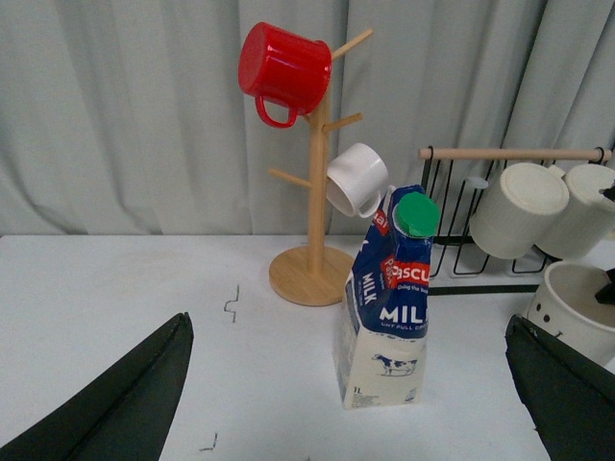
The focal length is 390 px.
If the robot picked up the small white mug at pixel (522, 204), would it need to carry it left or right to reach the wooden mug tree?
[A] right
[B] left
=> [B]
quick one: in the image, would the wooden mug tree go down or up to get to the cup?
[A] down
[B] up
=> [B]
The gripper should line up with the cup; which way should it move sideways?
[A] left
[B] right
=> [B]
